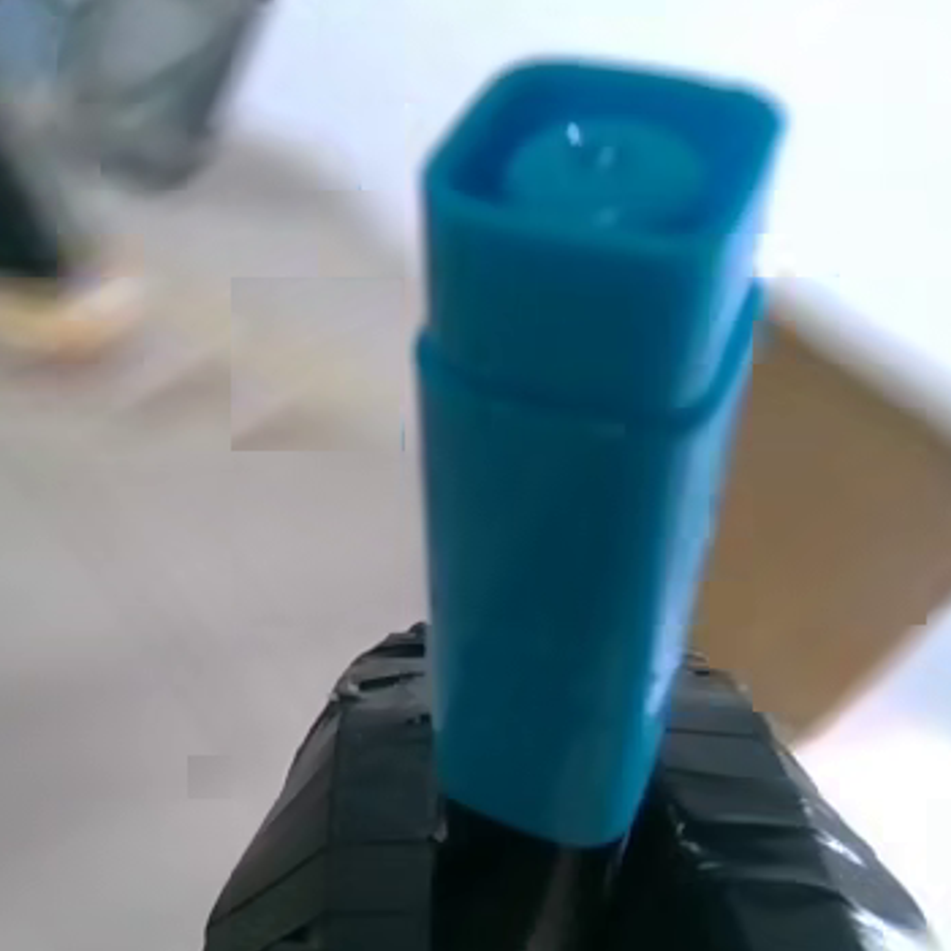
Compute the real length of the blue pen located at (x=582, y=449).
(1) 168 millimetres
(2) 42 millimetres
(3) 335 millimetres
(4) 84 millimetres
2
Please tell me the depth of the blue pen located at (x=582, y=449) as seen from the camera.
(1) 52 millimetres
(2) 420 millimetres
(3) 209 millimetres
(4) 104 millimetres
1
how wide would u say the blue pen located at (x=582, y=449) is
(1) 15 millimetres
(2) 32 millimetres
1
